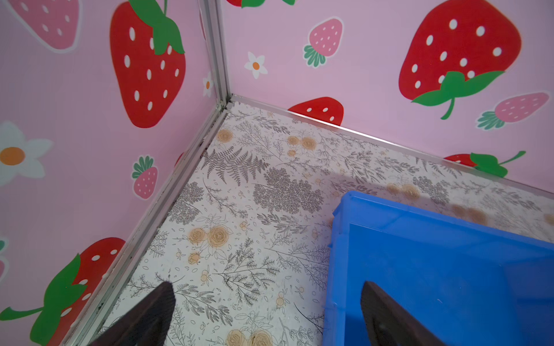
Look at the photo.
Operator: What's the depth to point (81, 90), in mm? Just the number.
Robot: 241
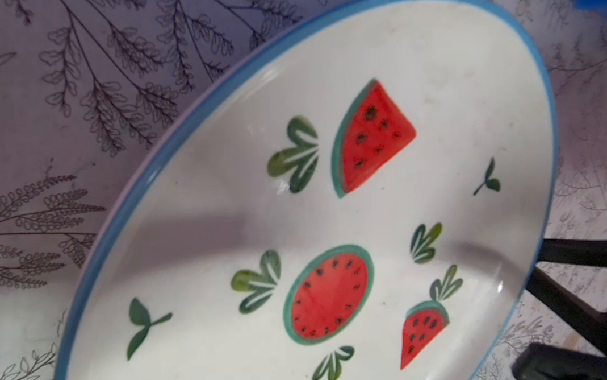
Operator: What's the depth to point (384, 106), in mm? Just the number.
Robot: 126
